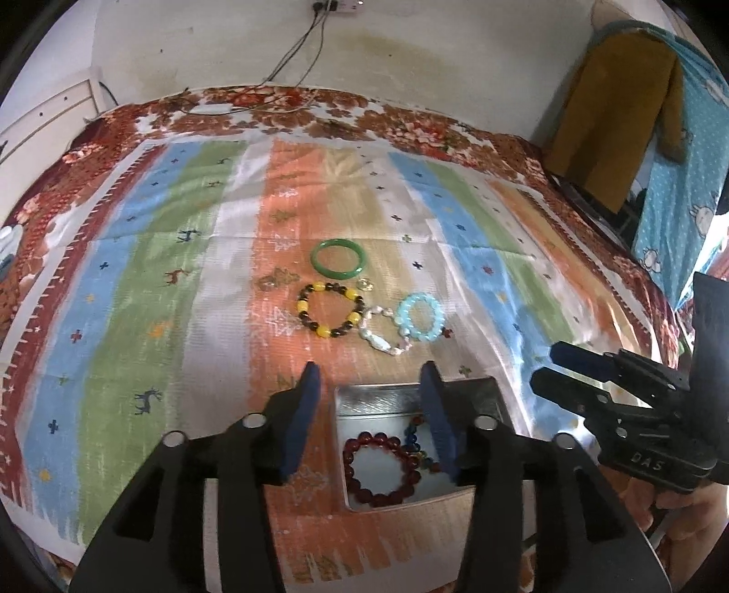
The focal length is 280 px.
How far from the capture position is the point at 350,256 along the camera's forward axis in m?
0.389

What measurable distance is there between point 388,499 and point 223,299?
0.263 meters

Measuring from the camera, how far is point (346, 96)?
0.823m

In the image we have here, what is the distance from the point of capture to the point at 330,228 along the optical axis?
41.6 centimetres

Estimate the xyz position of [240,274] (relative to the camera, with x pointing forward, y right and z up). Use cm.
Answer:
(31.6, -15.8, 3.3)

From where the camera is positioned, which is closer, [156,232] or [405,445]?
[405,445]

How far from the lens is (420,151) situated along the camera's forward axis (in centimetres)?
77.7

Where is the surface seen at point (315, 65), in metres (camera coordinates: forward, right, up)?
(0.737, -0.195, 0.858)

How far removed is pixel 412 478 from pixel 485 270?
358 millimetres

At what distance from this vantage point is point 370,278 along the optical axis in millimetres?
368

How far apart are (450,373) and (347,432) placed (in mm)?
135

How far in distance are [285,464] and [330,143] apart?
75.4cm

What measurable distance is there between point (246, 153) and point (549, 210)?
0.999m

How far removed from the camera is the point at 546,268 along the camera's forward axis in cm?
54.2

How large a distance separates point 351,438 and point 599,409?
195 millimetres

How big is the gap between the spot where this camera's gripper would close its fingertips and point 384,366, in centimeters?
16.3

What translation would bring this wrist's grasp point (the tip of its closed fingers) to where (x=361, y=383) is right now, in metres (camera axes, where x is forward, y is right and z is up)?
(0.139, -0.008, -0.046)

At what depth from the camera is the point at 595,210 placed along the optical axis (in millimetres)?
919

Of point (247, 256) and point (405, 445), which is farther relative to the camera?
point (247, 256)

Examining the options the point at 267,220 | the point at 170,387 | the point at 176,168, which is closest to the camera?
the point at 170,387

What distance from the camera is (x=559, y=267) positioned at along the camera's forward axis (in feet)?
1.867

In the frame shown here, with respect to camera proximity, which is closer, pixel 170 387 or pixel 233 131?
pixel 170 387

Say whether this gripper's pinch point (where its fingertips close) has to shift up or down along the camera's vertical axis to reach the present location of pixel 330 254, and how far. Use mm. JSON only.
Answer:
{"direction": "up", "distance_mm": 99}

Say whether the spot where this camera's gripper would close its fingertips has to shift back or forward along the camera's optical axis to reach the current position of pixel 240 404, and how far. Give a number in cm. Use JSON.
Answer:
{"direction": "forward", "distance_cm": 8.6}

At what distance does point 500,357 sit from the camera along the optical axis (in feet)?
1.074

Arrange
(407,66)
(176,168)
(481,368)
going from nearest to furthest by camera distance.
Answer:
(481,368) < (176,168) < (407,66)

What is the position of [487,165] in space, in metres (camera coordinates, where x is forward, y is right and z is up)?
(0.911, 0.450, 0.518)
